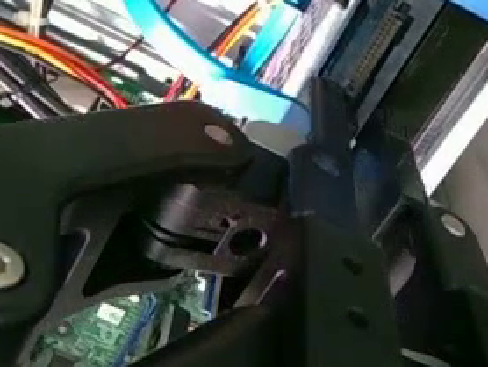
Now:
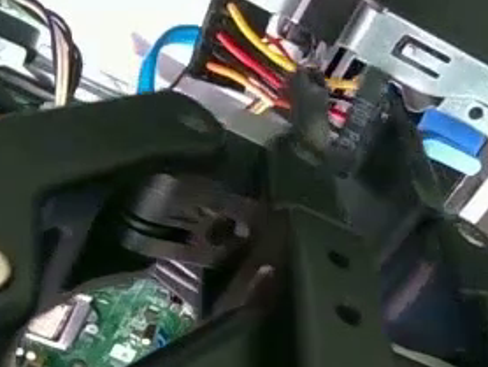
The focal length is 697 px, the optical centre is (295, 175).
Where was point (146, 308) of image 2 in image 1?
hidden
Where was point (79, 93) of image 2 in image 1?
[62, 22]
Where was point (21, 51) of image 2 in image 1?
out of view
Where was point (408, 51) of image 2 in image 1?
out of view
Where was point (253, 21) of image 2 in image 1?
out of view
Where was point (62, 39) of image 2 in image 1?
out of view
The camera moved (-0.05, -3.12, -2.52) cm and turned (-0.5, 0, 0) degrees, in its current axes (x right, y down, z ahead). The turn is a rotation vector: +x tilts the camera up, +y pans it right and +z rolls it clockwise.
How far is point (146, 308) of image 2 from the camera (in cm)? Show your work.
Match in image 1: hidden, so can't triangulate
Depth ≈ 38.2 cm
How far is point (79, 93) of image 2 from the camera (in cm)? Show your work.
Match in image 1: (62, 22)
Lens distortion: small
Corrected for the turn = (62, 22) rotated by (0.5, 0, 0) degrees = (62, 16)
Parallax in y = 16 − 93 = -77 px
Pixels from centre = 16 − 175 = -159 px
Depth = (focal length × move down − pixels from centre × move ahead) / parallax = (697 × (-3.12) − (-159) × (-2.52)) / (-77) = (-2174.64 − 400.68) / (-77) = -2575.32 / (-77) = 33.4 cm
